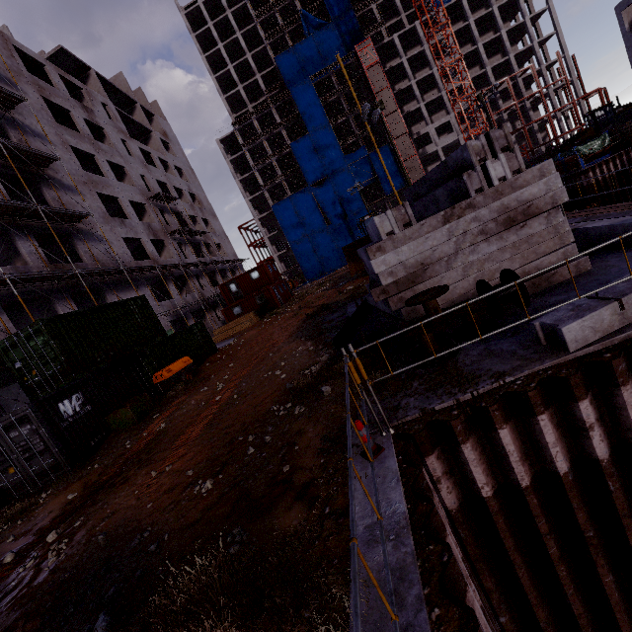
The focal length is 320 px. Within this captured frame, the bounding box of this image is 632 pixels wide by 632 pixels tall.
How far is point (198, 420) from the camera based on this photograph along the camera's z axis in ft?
29.3

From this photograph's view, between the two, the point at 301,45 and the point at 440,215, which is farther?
the point at 301,45

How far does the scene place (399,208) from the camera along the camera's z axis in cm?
674

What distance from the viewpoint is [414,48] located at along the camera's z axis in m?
58.1

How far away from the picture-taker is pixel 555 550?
4344 mm

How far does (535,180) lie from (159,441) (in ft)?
37.0

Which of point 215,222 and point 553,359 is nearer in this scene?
point 553,359

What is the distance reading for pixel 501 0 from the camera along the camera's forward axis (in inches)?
2189

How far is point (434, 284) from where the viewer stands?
6.87 metres

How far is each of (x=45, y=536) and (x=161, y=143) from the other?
49133 mm

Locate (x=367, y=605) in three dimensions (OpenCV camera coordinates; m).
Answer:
(0.41, 2.27, 2.48)

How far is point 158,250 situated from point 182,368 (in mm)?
23487

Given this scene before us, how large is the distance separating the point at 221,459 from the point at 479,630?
505 cm

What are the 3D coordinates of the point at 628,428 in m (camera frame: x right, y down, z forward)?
(3.92, 1.41, 3.96)

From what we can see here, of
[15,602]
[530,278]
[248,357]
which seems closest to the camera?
[15,602]

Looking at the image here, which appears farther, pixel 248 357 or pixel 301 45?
pixel 301 45

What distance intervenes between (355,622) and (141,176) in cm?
4229

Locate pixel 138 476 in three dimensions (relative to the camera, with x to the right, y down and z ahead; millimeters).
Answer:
(-3933, 3561, 7012)

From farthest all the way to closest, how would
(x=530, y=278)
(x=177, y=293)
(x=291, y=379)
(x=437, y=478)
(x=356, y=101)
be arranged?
(x=356, y=101)
(x=177, y=293)
(x=291, y=379)
(x=530, y=278)
(x=437, y=478)

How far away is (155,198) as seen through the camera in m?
34.1

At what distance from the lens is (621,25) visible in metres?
29.8

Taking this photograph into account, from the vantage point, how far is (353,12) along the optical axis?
184 feet

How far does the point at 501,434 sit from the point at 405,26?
77187 mm
